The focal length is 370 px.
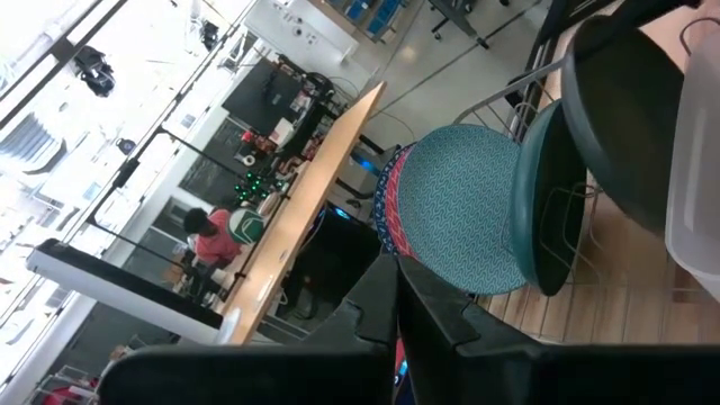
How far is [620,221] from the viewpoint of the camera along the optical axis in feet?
1.29

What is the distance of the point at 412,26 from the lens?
4970 mm

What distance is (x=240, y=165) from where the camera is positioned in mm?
3065

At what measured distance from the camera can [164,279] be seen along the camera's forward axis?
2727 millimetres

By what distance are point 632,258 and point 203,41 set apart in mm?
4441

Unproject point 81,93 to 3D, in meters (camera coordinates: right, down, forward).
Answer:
(-2.685, -1.067, 3.433)

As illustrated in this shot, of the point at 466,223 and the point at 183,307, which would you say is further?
the point at 183,307

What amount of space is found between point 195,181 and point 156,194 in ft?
0.96

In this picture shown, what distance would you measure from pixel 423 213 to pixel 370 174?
288.4cm

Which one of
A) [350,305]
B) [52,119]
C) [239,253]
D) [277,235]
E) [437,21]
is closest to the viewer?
[350,305]

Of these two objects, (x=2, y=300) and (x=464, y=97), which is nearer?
(x=464, y=97)

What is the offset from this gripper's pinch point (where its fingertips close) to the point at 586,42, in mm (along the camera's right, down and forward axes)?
(144, -132, 140)

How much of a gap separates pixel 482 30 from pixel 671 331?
135.86 inches

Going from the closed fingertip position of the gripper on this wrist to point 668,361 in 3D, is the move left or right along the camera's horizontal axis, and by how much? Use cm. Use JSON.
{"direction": "right", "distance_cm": 2.0}

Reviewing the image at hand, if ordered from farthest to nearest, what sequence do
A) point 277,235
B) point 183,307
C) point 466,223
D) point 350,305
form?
point 277,235
point 183,307
point 466,223
point 350,305

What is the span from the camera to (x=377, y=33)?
4787mm

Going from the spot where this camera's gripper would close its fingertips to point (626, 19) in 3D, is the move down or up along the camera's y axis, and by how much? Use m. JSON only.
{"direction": "up", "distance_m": 0.140}

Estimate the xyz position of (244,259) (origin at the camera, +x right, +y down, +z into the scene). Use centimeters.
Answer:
(-77.1, 34.6, 236.3)

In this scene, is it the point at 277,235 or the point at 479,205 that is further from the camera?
the point at 277,235

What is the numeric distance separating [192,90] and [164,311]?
2.83 meters

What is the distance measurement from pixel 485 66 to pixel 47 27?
11.313 ft

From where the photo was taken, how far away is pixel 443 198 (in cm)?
44.1

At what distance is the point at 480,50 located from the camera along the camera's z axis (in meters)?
3.13

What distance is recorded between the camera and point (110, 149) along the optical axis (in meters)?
3.51

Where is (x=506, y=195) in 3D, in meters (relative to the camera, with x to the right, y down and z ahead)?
(0.181, -0.014, 0.459)

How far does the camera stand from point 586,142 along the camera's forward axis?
24.5cm

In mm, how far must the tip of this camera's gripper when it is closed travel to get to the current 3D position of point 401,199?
307
